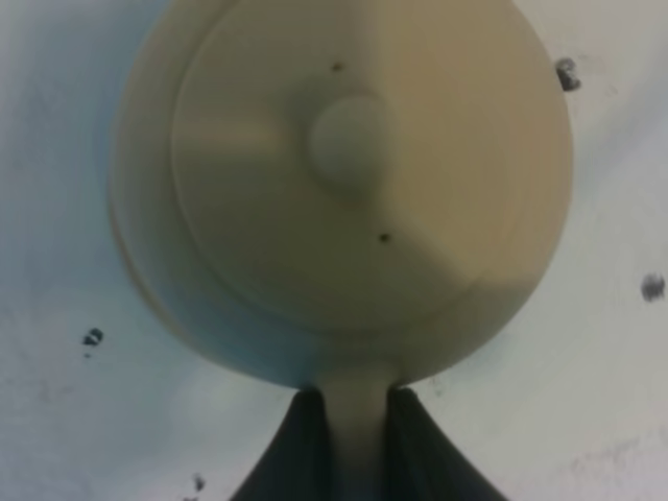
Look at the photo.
Give me the range from the camera to pixel 596,116. [cm] Number only.
19.9
need distance pixel 98,367 to pixel 80,119
[cm] Number only.
7.6
In this image, is pixel 98,367 over 10 centimetres away from the camera? (yes/no)
Yes
From where this photo was taken, how far away is pixel 80,119? [cm] Number only.
19.2
